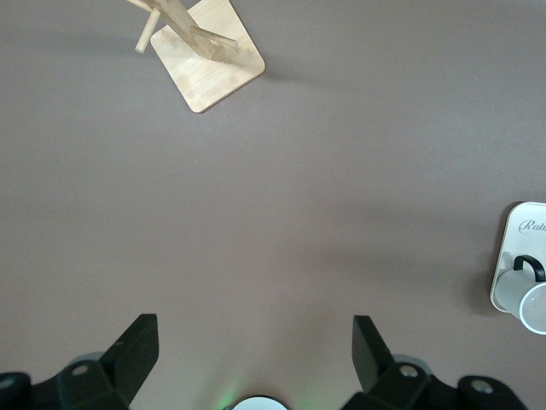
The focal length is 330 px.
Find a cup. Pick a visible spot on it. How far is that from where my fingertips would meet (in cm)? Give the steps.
Where the fingertips would meet: pixel (254, 333), depth ≈ 16.4 cm
Cup: pixel (520, 290), depth ≈ 57.6 cm
Ahead = object depth - fingertip depth = 57.6 - 16.4 = 41.2 cm
Right of the fingertips ≈ 44.2 cm
Down from the fingertips ≈ 8.2 cm
Distance = √(ahead² + right² + down²) = √(41.2² + 44.2² + 8.2²) = 61.0 cm
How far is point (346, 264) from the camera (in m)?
0.658
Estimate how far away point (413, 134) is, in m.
0.611
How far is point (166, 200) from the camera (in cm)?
65.9
